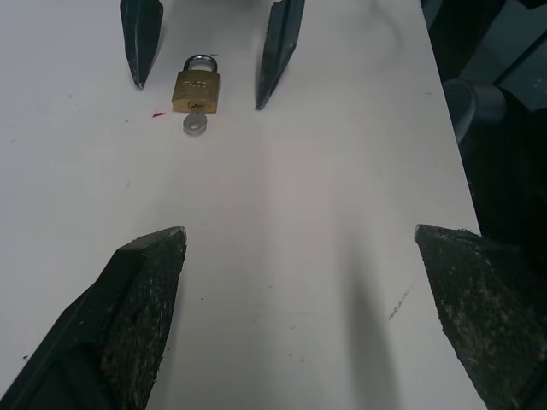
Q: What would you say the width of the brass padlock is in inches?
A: 0.9 inches.
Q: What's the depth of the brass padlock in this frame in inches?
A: 7.1 inches.
